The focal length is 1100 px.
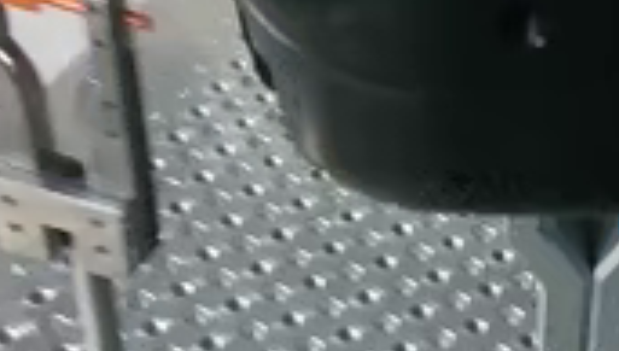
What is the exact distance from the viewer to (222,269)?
1.316 ft

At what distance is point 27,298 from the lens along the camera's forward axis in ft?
1.275

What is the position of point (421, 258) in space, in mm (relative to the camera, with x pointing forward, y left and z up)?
(409, -41, -31)

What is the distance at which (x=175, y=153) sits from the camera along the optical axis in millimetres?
455

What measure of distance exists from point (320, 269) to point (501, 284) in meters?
0.066

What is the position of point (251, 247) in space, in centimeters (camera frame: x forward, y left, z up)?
(41.2, 2.1, -2.7)

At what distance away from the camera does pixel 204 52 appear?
0.515 m

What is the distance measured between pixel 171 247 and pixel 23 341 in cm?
6.3

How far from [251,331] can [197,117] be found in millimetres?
126

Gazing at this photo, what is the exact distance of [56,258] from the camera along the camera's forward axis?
0.803 feet

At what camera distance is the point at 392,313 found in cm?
38.4

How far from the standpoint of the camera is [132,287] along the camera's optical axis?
39.3 cm

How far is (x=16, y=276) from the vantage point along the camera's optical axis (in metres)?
0.397

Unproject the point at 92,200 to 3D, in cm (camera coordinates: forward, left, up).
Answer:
(23.0, 4.2, -0.5)

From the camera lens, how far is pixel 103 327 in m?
0.265

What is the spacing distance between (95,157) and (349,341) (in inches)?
6.51

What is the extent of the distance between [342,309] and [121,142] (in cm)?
17.7
